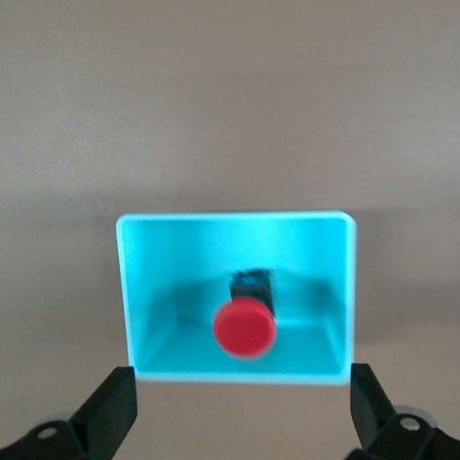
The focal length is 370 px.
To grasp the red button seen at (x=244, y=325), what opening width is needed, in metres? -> Roughly 0.038 metres.
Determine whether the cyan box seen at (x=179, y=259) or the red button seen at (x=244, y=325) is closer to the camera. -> Going with the red button.
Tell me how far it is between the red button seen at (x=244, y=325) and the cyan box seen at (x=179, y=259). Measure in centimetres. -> ~10.3 centimetres
